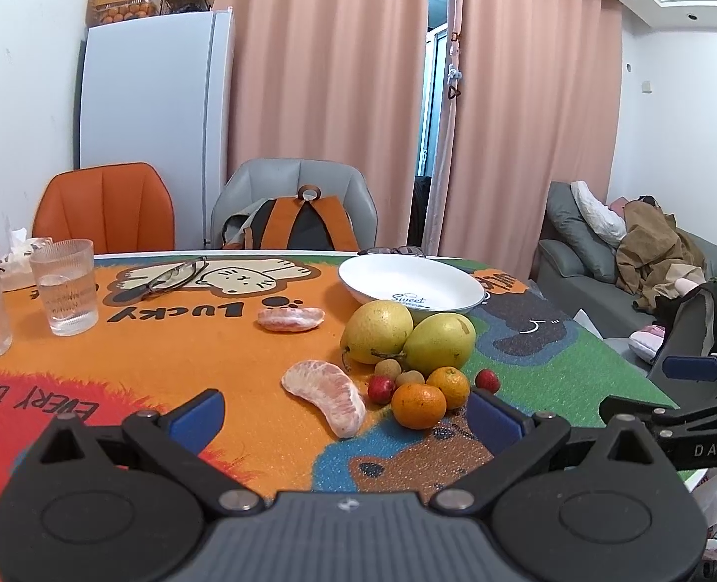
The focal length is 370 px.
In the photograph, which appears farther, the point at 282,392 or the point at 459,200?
the point at 459,200

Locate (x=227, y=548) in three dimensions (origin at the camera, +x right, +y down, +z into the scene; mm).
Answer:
(-20, 39, 44)

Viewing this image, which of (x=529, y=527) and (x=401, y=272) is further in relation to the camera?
(x=401, y=272)

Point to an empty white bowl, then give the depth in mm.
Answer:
(412, 287), 551 mm

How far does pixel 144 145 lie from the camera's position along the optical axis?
100.8cm

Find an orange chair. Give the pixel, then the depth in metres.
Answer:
(103, 209), 0.939 metres

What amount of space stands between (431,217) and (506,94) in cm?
81.9

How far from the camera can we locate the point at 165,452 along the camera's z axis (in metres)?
0.069

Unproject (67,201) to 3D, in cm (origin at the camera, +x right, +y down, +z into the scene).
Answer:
(-88.1, -28.5, 84.0)

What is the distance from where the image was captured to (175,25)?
2.863 feet

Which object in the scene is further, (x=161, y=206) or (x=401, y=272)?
(x=161, y=206)

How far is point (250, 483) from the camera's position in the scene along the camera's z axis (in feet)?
0.703

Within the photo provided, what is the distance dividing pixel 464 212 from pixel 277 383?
1750mm

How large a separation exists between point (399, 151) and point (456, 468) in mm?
1651

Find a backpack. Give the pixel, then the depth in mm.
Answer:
(302,224), 936 mm

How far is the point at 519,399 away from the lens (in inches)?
12.94

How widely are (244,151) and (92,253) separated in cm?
132.3

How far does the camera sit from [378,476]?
235 millimetres

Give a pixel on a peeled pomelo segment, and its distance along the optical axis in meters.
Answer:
[328,396], 0.291 meters

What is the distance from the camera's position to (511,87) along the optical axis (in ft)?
5.402

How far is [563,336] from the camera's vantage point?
0.468 m
